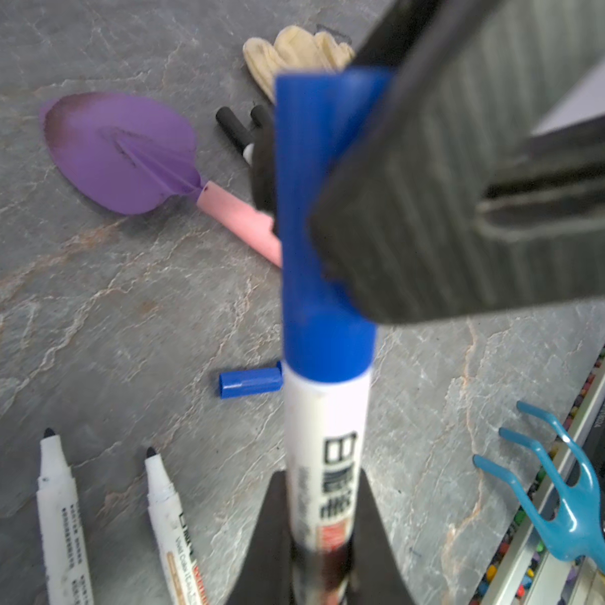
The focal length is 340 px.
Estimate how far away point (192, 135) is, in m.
0.208
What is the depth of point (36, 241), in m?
0.185
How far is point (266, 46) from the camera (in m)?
0.289
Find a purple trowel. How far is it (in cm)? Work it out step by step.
Position in the image: (123, 152)
Edge pixels: (55, 164), (195, 136)
Apparent size = √((195 - 55)² + (164 - 136)²) = 143 px
Physical size ≈ 8.2 cm
Depth = focal length · physical size / apparent size = 340 · 8.2 / 143 = 19.5 cm
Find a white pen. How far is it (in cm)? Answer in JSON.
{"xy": [325, 444], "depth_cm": 5.3}
